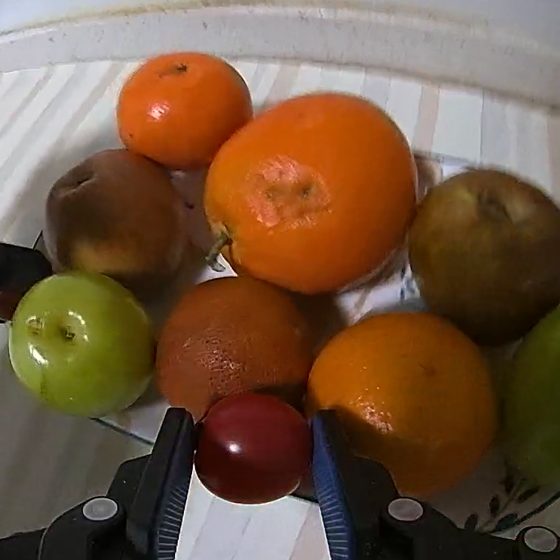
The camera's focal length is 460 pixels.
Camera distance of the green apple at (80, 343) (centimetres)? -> 13.8 centimetres
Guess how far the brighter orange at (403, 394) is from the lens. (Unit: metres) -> 0.124 metres
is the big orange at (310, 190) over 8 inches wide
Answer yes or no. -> No
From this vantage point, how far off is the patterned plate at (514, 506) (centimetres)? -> 14.2 centimetres
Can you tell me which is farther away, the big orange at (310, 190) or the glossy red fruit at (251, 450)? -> The big orange
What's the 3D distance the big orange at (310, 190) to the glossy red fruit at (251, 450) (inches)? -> 3.3 inches
